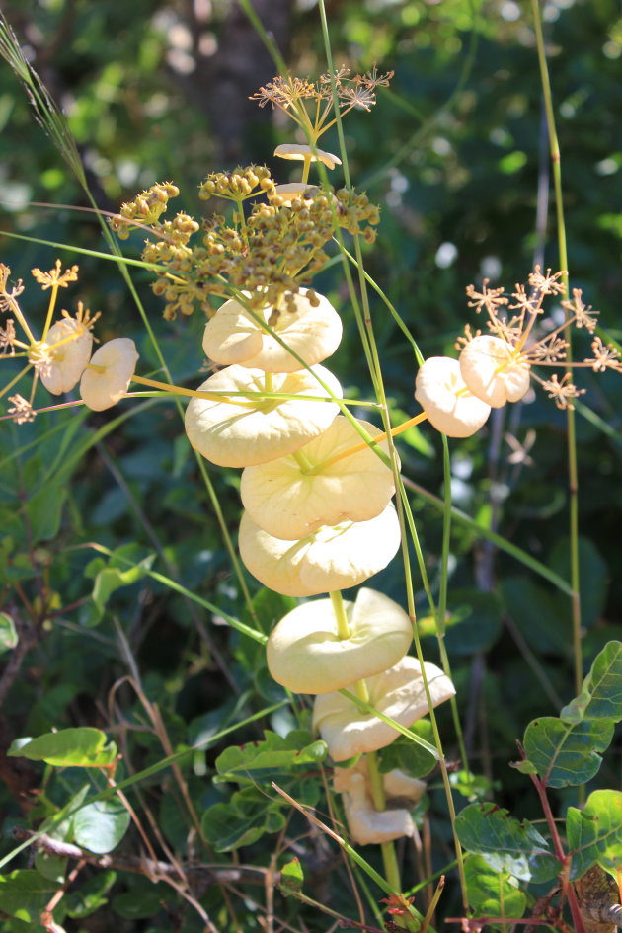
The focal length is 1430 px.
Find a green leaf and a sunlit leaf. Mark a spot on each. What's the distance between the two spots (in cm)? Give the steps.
Green leaf: pixel (272, 753), depth ≈ 55.8 cm
Sunlit leaf: pixel (68, 748), depth ≈ 60.0 cm
Offset across the image ≈ 8.7 cm
Depth offset = 60.0 - 55.8 = 4.2 cm
Straight-line distance = √(offset across the image² + depth offset²) = √(8.7² + 4.2²) = 9.7 cm
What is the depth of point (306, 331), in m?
0.530
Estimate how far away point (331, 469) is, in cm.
54.6
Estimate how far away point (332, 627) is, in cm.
57.5
